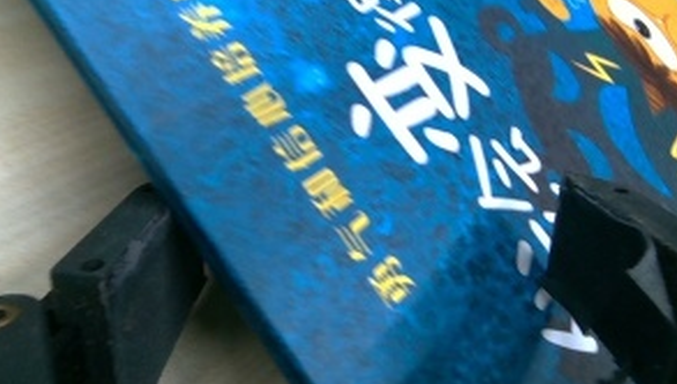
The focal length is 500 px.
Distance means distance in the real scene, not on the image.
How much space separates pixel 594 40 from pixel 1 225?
0.186 meters

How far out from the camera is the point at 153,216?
0.075 metres

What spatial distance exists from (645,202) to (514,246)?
0.026 meters

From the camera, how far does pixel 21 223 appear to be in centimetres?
10.3

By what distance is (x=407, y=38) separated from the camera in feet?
0.392

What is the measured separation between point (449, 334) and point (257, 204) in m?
0.040

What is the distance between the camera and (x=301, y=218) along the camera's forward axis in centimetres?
8.4

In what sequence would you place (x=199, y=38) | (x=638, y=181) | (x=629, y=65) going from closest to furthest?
1. (x=199, y=38)
2. (x=638, y=181)
3. (x=629, y=65)

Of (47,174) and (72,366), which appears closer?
(72,366)

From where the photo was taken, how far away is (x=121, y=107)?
0.253 feet

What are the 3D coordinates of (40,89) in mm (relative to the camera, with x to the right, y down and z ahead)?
(-70, -24, 115)

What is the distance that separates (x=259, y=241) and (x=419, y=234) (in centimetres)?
3.1

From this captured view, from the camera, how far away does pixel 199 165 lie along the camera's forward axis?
0.260ft

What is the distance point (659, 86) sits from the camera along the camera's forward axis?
7.19 inches

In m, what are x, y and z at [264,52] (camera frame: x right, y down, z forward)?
(-0.014, -0.026, 0.093)

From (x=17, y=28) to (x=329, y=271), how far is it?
0.100m

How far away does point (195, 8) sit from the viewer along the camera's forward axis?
0.295 feet

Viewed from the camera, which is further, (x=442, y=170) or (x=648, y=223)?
(x=442, y=170)

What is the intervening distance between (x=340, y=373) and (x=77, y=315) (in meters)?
0.038

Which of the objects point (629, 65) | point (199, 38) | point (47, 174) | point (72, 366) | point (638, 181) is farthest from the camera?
point (629, 65)

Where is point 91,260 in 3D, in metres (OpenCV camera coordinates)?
(-0.033, 0.009, 0.065)

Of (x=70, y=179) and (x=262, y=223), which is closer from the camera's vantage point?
(x=262, y=223)

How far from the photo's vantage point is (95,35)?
0.079 meters
